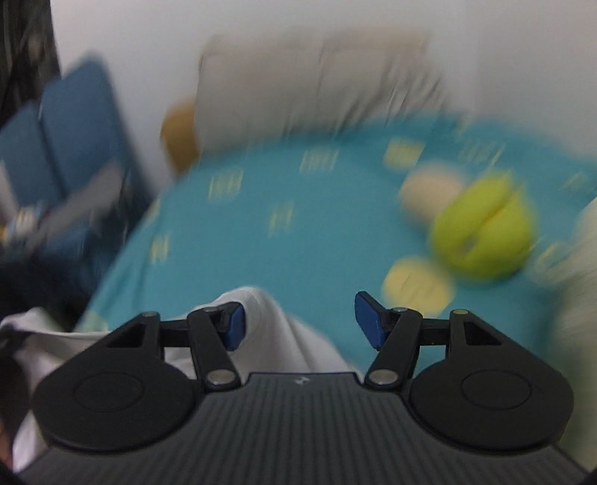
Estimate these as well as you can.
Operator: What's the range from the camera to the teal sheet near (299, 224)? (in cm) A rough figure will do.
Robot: Along the camera's viewing axis, the teal sheet near (299, 224) is 37 cm out.
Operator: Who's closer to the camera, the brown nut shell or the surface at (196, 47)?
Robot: I can't spot any brown nut shell.
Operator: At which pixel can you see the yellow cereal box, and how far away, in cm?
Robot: This image doesn't seem to have a yellow cereal box in it.
